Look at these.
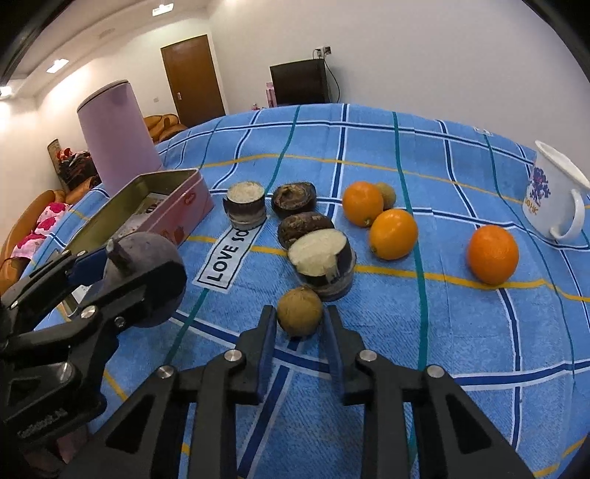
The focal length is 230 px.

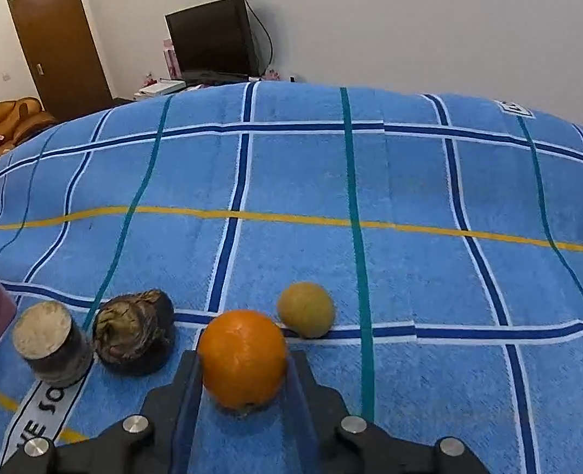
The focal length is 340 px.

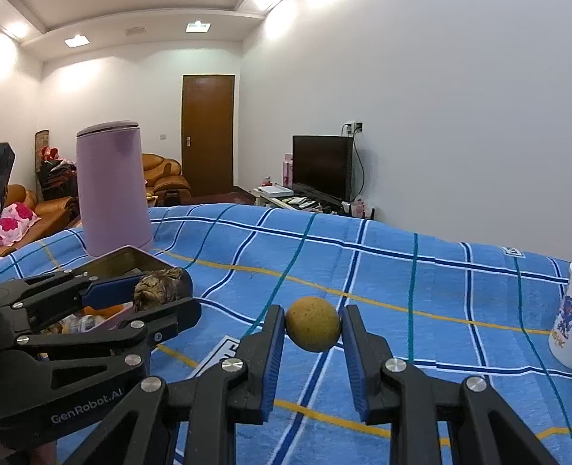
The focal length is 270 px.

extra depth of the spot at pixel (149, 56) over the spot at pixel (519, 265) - 3.011 meters.
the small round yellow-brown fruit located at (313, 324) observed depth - 0.112 meters.
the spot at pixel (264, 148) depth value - 3.293 meters.
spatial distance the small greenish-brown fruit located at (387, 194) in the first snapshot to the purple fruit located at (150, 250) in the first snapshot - 0.195 meters.
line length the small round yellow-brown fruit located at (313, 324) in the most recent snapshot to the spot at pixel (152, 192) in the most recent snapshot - 3.551 meters.
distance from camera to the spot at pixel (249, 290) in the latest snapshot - 0.319 meters.
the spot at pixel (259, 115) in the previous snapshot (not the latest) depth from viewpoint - 0.250 meters.
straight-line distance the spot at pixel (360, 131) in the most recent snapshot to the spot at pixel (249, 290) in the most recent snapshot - 1.711 meters.
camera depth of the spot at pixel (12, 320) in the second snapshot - 0.163 meters.
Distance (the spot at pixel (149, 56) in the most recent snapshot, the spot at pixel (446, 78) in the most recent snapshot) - 4.260 meters.
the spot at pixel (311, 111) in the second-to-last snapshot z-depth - 0.245 meters.
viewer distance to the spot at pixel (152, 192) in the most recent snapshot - 3.160 meters.
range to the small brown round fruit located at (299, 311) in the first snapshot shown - 0.116 meters.
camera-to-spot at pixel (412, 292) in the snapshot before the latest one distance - 0.165 meters.
